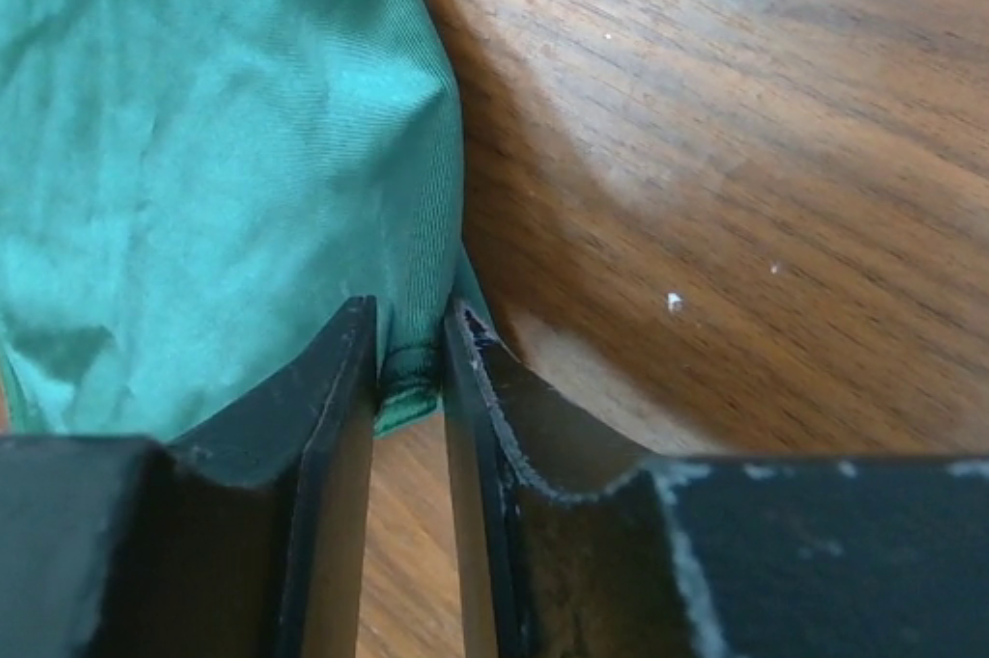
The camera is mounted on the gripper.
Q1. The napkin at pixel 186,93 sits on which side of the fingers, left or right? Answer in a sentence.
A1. To center on the napkin at pixel 186,93, the arm must translate left.

